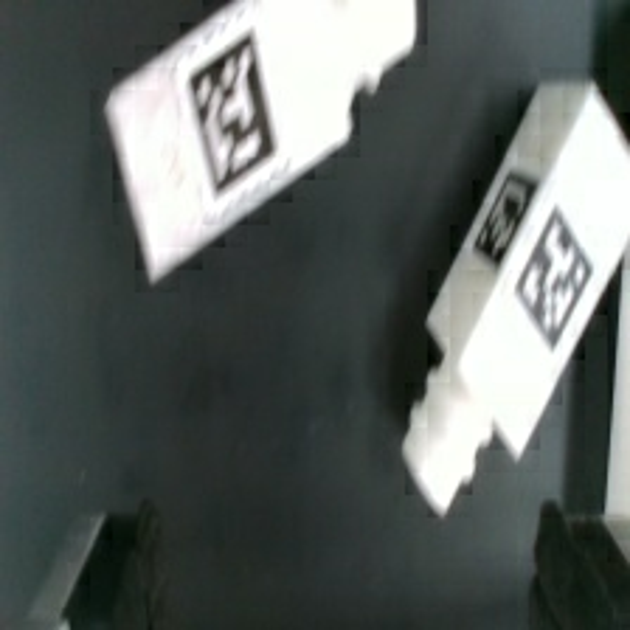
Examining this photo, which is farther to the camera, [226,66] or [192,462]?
[192,462]

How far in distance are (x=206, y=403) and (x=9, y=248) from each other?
0.073 meters

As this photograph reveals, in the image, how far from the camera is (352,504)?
0.181 metres

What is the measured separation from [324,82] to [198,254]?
0.062 m

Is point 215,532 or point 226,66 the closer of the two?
point 226,66

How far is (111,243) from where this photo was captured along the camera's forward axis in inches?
6.18

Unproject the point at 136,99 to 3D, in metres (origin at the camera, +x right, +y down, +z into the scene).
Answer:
(-0.050, -0.032, 0.122)

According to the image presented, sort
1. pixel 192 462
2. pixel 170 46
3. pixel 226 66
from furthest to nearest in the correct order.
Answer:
pixel 192 462 > pixel 170 46 > pixel 226 66

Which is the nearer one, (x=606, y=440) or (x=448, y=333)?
(x=448, y=333)

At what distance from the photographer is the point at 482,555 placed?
0.190 metres

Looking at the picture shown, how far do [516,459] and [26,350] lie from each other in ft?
0.622

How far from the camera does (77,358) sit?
16.1 centimetres

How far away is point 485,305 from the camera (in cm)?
14.4

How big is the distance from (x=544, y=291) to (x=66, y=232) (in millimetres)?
161

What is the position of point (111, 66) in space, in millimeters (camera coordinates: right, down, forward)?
(-70, -46, 149)

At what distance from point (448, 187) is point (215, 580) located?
0.414 ft

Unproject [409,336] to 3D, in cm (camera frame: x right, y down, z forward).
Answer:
(3.5, 0.6, 17.3)

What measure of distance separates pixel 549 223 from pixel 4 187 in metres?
0.180

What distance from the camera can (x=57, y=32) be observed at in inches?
5.74

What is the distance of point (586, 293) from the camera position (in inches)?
5.72

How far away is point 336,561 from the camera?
18.4cm

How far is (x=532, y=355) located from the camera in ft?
0.479

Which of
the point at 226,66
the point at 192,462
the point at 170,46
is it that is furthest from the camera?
the point at 192,462
